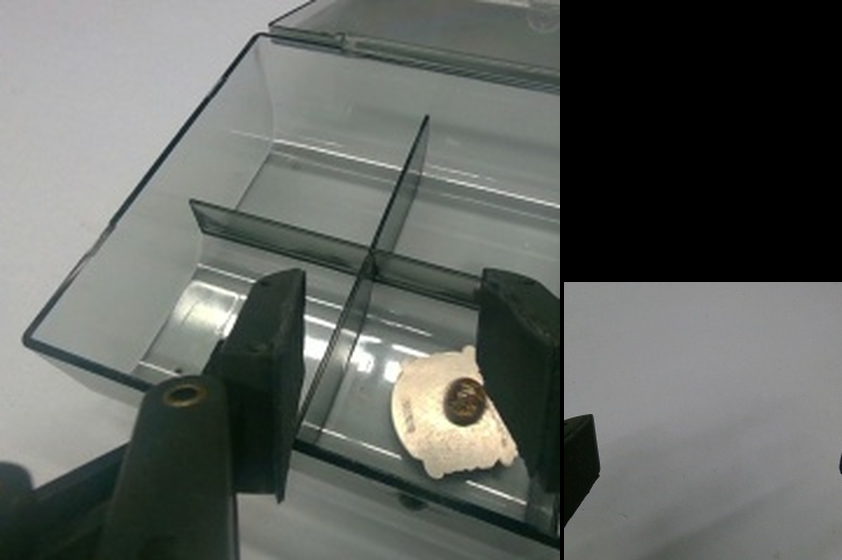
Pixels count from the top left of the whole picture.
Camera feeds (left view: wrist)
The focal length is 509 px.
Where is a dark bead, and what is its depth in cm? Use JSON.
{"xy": [470, 400], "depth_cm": 14.0}
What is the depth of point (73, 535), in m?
0.06
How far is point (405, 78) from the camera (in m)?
0.17
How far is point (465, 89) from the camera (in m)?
0.17
